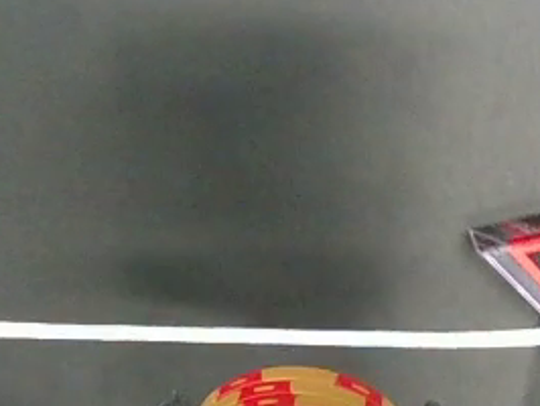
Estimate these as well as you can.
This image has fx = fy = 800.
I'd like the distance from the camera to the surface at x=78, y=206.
16.1 cm
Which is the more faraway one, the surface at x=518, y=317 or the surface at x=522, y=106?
the surface at x=518, y=317
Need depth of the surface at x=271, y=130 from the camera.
15.2 cm
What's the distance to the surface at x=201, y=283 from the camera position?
16.9 cm
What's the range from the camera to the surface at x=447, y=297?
16.9 cm
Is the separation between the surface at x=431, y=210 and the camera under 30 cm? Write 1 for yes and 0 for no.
1
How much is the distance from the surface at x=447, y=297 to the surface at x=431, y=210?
2.2 cm
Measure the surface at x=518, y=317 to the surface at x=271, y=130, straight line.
6.9 cm
